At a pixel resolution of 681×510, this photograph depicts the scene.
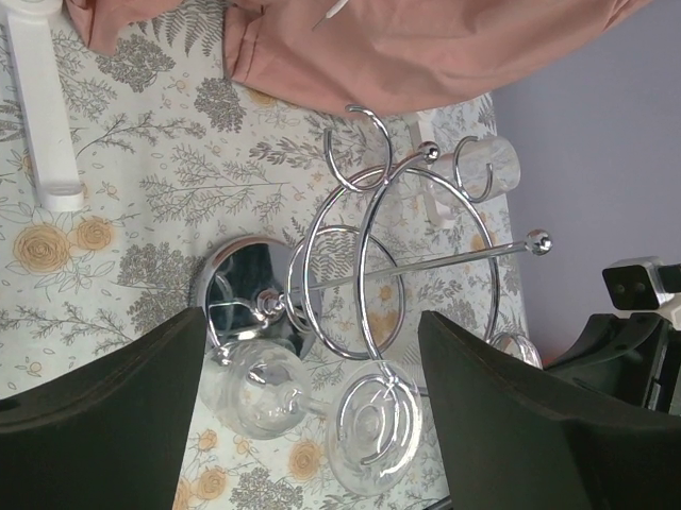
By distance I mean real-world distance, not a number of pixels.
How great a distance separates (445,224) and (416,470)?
336 millimetres

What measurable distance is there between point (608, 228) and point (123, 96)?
0.756 meters

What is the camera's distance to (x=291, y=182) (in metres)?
0.529

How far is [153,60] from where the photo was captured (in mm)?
441

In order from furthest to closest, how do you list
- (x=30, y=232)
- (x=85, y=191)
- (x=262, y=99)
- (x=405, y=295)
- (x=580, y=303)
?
(x=580, y=303) > (x=405, y=295) > (x=262, y=99) > (x=85, y=191) > (x=30, y=232)

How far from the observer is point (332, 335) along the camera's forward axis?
533 mm

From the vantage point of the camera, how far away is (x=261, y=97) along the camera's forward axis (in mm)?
519

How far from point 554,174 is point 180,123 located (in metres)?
0.681

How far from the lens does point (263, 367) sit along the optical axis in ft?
1.368

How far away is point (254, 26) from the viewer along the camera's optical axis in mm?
496

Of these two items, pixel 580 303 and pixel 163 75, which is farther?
pixel 580 303

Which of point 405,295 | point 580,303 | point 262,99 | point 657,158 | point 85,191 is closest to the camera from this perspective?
point 85,191

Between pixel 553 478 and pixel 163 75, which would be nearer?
pixel 553 478

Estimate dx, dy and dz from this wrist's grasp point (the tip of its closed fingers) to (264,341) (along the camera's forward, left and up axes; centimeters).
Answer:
(29.7, 6.6, -6.5)

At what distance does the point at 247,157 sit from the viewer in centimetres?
49.5

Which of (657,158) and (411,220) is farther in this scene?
(657,158)

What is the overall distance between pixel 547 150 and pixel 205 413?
2.476 ft

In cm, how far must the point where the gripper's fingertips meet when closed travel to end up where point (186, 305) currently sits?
31.0

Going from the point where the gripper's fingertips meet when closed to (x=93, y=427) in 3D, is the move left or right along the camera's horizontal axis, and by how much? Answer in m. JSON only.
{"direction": "left", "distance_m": 0.032}

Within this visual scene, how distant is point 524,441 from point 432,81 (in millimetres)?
491

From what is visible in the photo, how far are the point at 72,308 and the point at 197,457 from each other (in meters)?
0.173

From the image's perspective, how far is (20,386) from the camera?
0.331 metres

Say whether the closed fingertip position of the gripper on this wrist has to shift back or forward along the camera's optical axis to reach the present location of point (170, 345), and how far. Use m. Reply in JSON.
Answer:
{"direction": "back", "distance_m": 0.037}

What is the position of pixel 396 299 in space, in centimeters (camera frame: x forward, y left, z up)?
(61.2, -7.3, -5.9)

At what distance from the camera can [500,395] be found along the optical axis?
0.281ft

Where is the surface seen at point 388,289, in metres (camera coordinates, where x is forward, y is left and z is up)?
(0.605, -0.062, -0.046)

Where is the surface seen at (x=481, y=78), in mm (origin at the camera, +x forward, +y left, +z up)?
(499, -151, 190)
